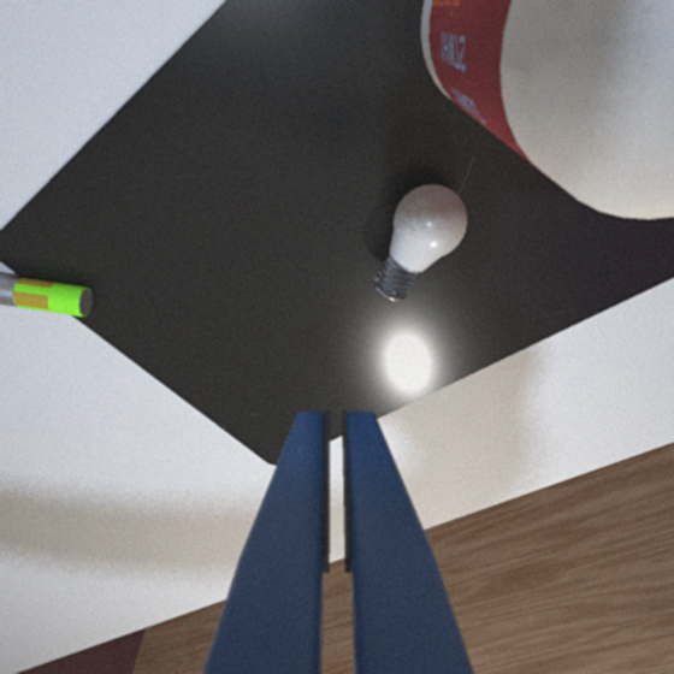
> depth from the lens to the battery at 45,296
201 millimetres.
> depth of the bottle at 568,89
65 millimetres.
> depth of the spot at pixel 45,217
191 millimetres.
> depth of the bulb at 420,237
169 millimetres.
